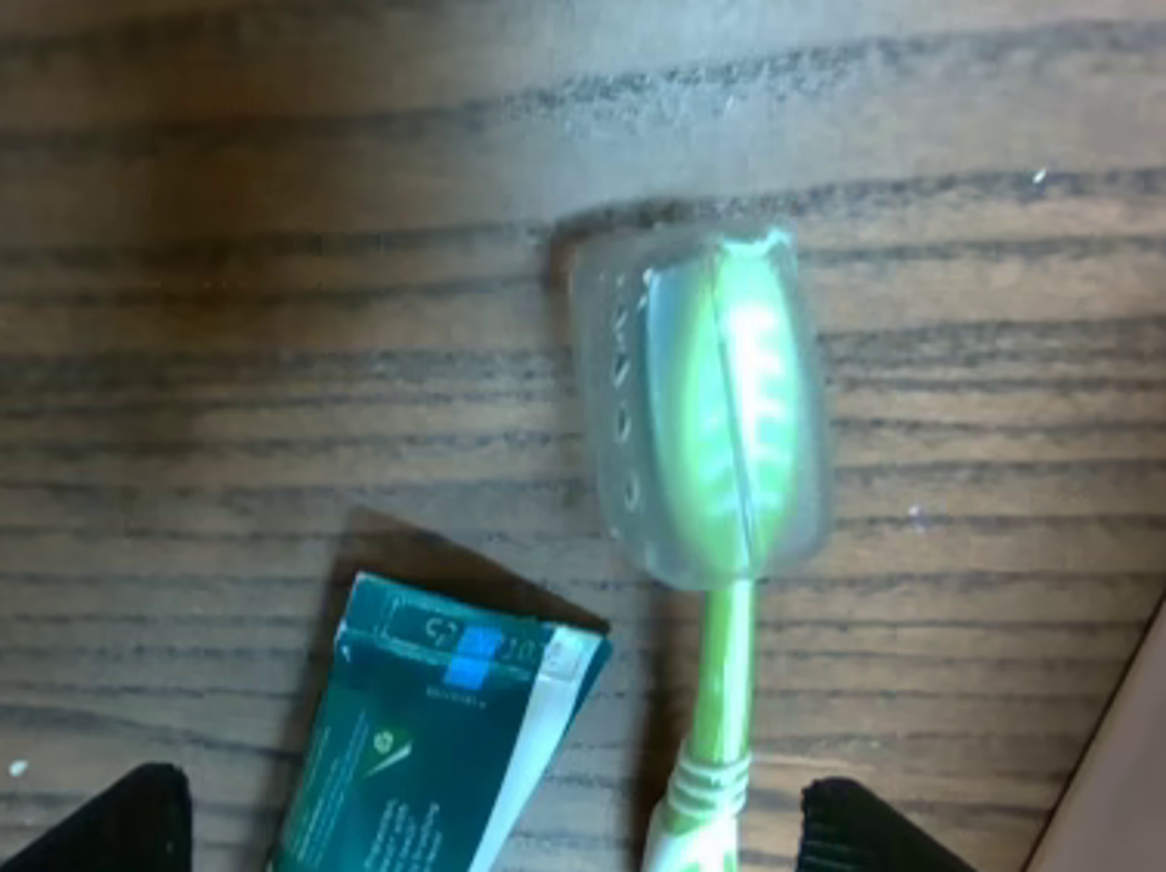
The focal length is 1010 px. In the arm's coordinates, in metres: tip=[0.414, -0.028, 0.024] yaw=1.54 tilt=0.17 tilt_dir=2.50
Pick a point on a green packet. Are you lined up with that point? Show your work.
Green packet: at (462, 681)
Where the gripper would land: (478, 682)
Gap right in the image ≈ -0.002 m
Gap up in the image ≈ 0.000 m
Image right, in the arm's axes = (cos(yaw), sin(yaw)) = (cos(1.54), sin(1.54)) = (0.031, 1.000)
Image up, in the arm's axes = (-sin(yaw), cos(yaw)) = (-1.000, 0.031)
Move = gap right × image right + gap up × image up = -0.002 × (0.031, 1.000) + 0.000 × (-1.000, 0.031) = (0.000, -0.002) m
New position = tip + move = (0.414, -0.028) + (0.000, -0.002) = (0.414, -0.030) m
Length of the move = √(0.000² + (-0.002)²) = 0.002 m
Lined up (within 0.02 m)? 0.002 < 0.02, so yes
